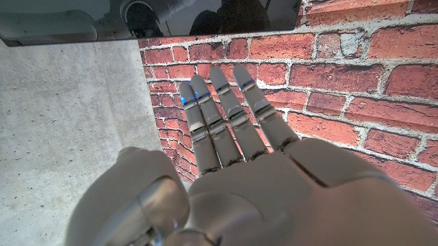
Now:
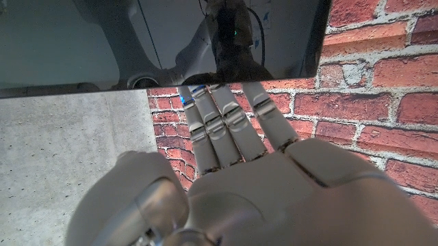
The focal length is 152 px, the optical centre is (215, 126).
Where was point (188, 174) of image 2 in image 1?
[185, 143]
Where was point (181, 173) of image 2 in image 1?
[179, 142]
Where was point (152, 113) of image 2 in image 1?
[148, 83]
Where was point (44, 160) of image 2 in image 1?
[44, 126]
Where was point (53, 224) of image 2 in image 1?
[61, 185]
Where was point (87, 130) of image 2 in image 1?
[84, 98]
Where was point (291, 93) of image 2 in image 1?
[288, 64]
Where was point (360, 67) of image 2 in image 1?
[357, 37]
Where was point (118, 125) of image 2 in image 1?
[115, 94]
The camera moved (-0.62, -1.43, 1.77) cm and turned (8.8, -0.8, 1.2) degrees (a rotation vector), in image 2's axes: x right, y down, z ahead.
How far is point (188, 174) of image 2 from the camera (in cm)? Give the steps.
Match in image 1: (185, 143)
Lens distortion: small
Without the rotation = (185, 143) rotated by (-8.8, 0.8, -1.2) degrees = (187, 168)
Disparity in y = 168 - 174 = -6 px, too small to triangulate
Estimated depth ≈ 81.4 cm
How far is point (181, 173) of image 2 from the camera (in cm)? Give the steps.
Match in image 1: (179, 142)
Lens distortion: small, but non-square pixels can throw off triangulation
Estimated depth ≈ 86.7 cm
